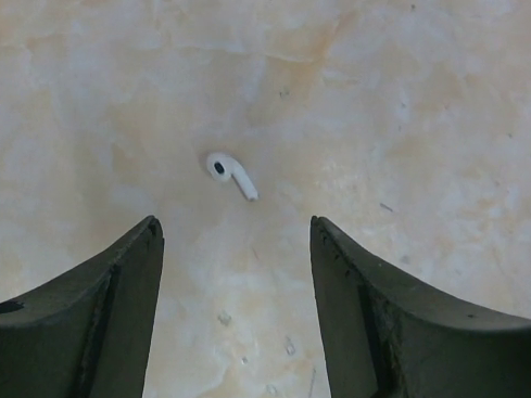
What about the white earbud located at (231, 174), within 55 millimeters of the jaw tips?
Nope.
